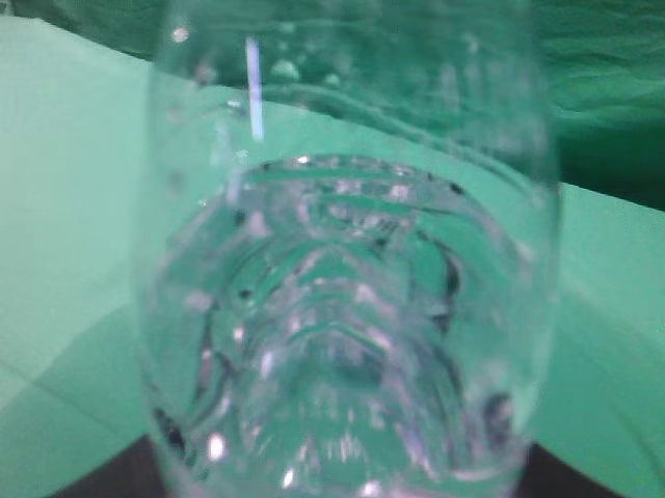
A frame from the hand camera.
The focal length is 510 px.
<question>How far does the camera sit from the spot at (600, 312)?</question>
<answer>0.304m</answer>
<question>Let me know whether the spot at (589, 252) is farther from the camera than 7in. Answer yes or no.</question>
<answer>yes</answer>
